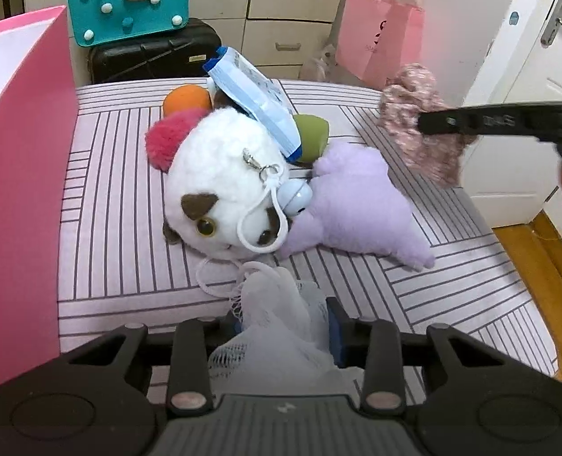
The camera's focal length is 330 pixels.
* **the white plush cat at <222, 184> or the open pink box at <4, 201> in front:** open pink box
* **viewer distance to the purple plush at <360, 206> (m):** 0.203
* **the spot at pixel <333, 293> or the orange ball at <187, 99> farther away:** orange ball at <187, 99>
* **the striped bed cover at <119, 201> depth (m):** 0.212
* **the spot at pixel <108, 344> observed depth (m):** 0.084
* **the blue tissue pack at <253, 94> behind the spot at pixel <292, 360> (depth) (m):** 0.082
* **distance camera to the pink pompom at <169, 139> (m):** 0.217
